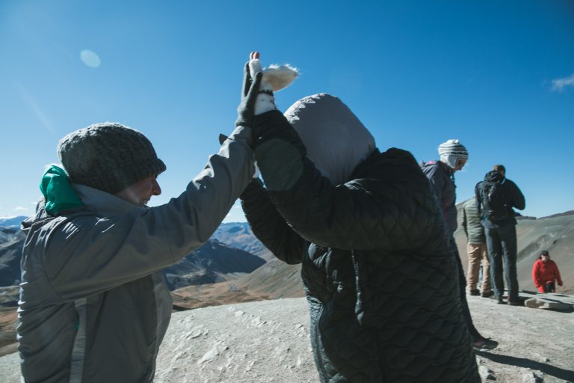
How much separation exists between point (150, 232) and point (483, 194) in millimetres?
5822

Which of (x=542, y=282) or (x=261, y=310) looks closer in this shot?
(x=261, y=310)

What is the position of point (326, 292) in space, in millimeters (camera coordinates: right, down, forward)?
(172, 441, 1520)

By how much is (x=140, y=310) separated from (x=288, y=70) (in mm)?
1119

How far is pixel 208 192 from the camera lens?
1.19m

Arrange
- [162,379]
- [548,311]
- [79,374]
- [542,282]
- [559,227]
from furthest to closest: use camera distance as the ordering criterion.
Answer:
[559,227]
[542,282]
[548,311]
[162,379]
[79,374]

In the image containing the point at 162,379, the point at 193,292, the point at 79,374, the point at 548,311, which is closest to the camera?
the point at 79,374

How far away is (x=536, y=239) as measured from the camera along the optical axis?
19.0 m

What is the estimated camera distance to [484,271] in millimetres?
6379

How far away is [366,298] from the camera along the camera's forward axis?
1365mm

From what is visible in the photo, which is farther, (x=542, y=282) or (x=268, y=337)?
(x=542, y=282)

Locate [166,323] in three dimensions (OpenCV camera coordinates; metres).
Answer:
(-0.53, 0.58, 1.52)

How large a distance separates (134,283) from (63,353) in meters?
0.31

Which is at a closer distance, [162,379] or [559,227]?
[162,379]

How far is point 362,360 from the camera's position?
135cm

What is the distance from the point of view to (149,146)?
152 centimetres

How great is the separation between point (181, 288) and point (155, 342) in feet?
199

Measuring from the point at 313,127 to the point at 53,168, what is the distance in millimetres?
1042

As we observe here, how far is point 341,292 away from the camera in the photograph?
143 cm

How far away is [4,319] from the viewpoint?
24.4 m

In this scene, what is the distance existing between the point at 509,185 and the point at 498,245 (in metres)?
0.97

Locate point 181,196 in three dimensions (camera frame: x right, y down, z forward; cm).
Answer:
(-37, 2, 121)

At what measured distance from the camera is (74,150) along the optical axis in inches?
53.3
